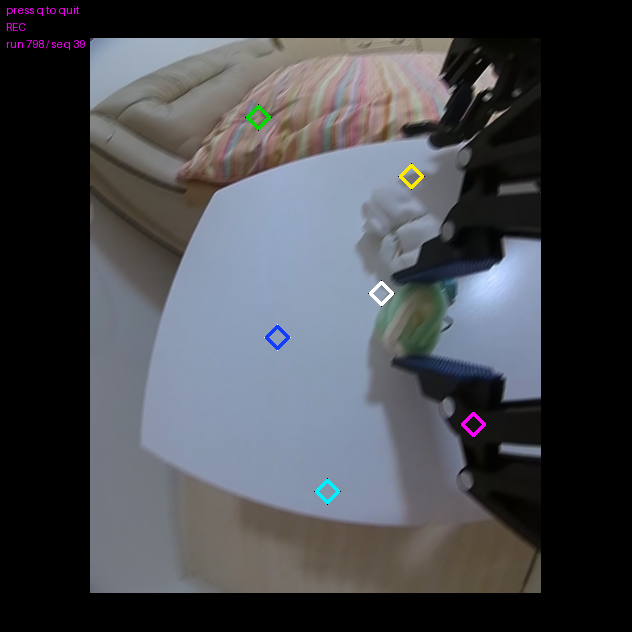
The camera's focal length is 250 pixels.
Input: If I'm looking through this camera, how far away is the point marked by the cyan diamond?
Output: Approximately 4.6 inches
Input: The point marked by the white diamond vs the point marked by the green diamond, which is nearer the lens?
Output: The point marked by the white diamond
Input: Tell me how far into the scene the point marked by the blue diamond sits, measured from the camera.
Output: Approximately 6.7 inches
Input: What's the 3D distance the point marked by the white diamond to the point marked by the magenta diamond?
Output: Approximately 4.2 inches
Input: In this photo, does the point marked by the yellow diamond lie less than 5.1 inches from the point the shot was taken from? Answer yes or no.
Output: No
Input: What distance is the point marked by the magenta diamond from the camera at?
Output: Approximately 2.3 inches
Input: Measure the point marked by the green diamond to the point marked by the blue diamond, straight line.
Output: Approximately 25.2 inches
